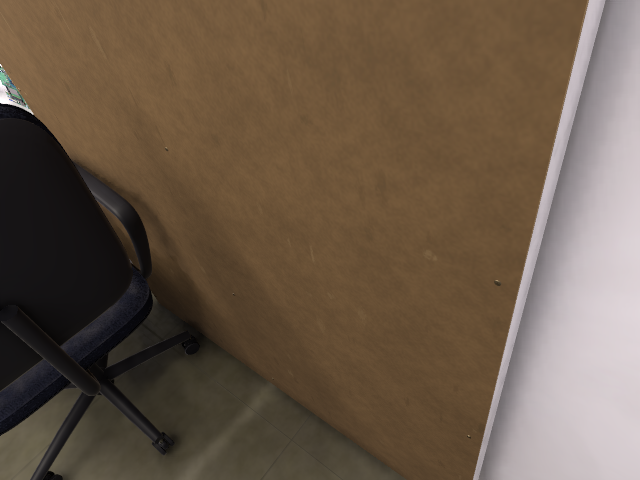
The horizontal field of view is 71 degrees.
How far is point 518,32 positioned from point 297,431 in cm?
118.6

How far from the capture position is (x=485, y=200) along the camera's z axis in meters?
0.41

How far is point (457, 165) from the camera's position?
0.41 m

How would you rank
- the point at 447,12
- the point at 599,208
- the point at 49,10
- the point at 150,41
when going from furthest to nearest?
the point at 49,10
the point at 150,41
the point at 599,208
the point at 447,12

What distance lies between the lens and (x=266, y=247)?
77.3cm

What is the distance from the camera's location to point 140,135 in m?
0.80

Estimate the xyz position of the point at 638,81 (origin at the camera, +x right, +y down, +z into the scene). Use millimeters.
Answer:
(228, -114, 324)

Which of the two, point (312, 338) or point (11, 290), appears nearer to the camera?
point (11, 290)

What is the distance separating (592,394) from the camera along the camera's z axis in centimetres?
56.9

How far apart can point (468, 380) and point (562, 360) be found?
126 mm

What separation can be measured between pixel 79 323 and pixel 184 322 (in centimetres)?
71.7

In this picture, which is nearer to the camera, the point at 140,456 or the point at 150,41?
the point at 150,41

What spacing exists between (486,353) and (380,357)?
0.24 meters

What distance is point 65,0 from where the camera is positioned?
2.175ft

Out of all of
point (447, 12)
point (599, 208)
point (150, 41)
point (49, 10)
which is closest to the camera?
point (447, 12)

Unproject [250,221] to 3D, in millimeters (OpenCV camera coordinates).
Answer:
(-115, -31, 747)

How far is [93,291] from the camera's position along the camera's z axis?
87.7 centimetres

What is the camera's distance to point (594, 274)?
0.45 metres

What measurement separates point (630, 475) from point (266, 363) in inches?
33.93

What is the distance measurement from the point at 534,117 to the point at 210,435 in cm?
124.8

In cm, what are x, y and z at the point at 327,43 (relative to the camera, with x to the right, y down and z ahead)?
(0.7, -17.8, 41.0)

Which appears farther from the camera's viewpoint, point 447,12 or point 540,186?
point 540,186

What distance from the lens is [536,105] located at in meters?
0.33
